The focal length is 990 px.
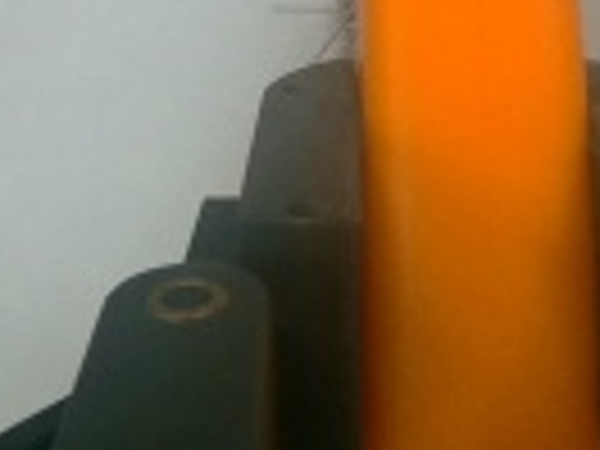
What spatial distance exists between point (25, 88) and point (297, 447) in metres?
0.132

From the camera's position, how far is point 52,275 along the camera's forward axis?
0.590ft

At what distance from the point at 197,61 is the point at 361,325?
0.107 meters

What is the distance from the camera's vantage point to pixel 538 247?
8.6cm

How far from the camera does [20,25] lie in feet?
0.647

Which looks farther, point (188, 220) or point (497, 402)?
point (188, 220)

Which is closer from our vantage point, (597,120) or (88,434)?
(88,434)

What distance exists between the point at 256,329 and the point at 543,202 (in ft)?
0.100

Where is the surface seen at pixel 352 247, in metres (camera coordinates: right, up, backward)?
(0.004, -0.002, -0.076)

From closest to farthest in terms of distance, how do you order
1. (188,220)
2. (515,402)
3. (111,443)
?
(111,443) → (515,402) → (188,220)

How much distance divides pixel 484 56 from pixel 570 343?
0.026m

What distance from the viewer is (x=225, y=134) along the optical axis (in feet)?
0.584

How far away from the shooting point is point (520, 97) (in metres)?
0.086

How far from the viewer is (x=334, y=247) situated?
7.6 centimetres

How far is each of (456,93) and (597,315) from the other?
0.023m

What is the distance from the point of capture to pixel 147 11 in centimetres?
19.0

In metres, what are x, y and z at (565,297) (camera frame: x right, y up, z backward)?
(0.023, -0.006, -0.085)

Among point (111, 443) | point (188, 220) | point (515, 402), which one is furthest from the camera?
point (188, 220)

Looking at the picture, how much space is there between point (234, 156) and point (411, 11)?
0.311ft

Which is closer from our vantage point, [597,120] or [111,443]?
[111,443]

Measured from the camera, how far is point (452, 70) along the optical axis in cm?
8.5

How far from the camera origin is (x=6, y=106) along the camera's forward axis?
0.193 m

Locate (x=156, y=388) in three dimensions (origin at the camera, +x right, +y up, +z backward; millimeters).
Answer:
(-9, -10, -65)
